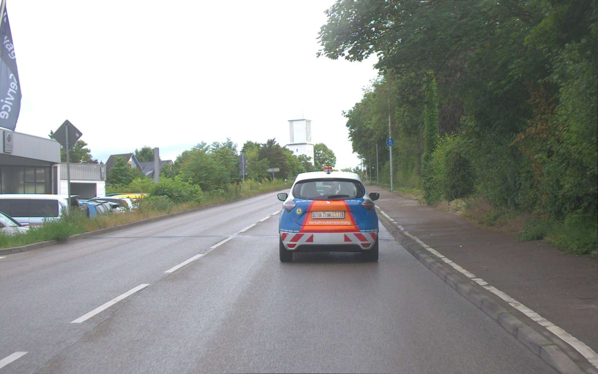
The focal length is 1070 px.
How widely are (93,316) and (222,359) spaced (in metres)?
3.00

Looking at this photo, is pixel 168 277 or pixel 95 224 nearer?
pixel 168 277

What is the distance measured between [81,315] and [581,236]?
937 cm

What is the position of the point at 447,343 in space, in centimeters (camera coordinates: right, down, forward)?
(135, 143, 959)

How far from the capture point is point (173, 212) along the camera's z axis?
39623mm

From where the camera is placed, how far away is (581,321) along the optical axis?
32.7 ft

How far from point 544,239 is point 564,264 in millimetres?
4421

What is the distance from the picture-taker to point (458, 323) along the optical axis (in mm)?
10994

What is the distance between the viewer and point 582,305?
1112 centimetres

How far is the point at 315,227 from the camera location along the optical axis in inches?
681

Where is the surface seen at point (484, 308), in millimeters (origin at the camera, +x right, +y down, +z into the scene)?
(2105, 1395, 12010)

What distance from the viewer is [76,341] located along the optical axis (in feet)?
32.3

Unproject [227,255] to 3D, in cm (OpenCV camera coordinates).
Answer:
(-132, 136, 2016)

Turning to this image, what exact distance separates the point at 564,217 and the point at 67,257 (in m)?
9.26

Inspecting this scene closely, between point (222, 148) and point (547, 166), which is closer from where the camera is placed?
point (547, 166)

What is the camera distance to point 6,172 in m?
66.0

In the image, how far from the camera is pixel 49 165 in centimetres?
6877

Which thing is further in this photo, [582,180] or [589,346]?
[582,180]

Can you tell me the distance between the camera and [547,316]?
10369mm

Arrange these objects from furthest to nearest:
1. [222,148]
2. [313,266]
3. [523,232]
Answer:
[222,148]
[523,232]
[313,266]

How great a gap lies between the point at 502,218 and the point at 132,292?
1364 cm

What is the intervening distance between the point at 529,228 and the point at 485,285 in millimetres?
9489

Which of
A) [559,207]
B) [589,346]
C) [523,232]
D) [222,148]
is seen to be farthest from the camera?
[222,148]
